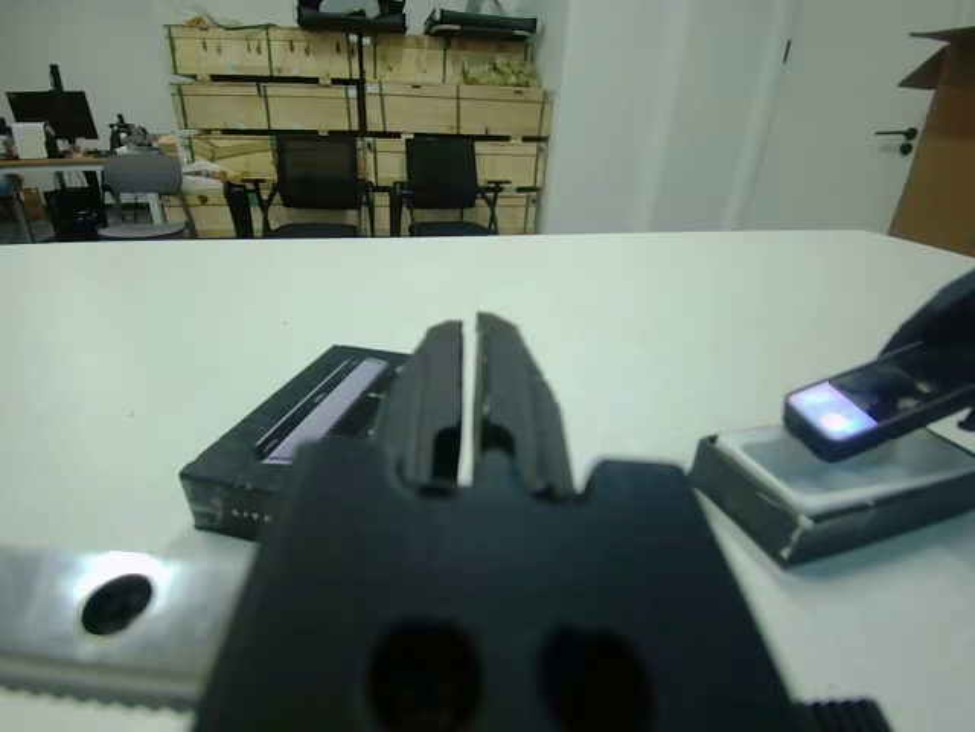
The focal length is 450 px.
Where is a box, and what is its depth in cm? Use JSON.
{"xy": [235, 481], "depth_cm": 14.5}
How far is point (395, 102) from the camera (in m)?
2.553
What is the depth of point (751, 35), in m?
2.439
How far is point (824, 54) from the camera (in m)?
2.287
